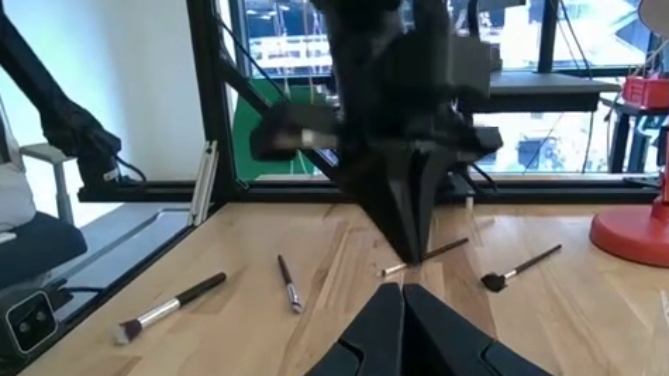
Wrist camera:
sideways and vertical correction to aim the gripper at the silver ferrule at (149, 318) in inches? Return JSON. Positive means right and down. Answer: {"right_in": -8.5, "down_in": 7.2}
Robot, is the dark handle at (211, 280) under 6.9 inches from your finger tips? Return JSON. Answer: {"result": false}
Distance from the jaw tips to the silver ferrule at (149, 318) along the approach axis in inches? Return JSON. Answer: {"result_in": 11.0}
